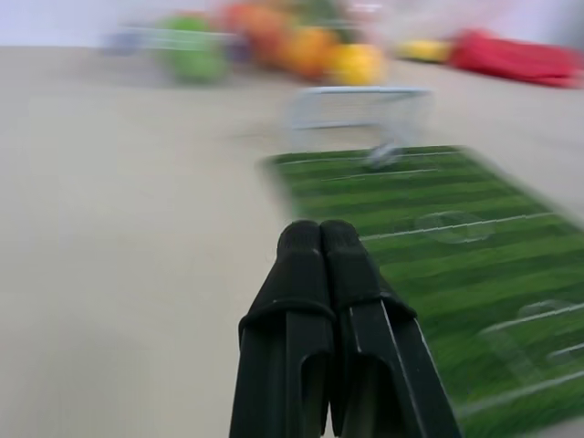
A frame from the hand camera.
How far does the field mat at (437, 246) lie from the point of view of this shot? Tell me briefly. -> 22.8 centimeters or so.
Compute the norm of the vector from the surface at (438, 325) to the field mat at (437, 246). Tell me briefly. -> Looks like 6.6 centimeters.
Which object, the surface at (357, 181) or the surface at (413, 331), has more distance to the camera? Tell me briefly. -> The surface at (357, 181), by depth.
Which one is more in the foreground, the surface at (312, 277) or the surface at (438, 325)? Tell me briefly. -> The surface at (312, 277) is in front.
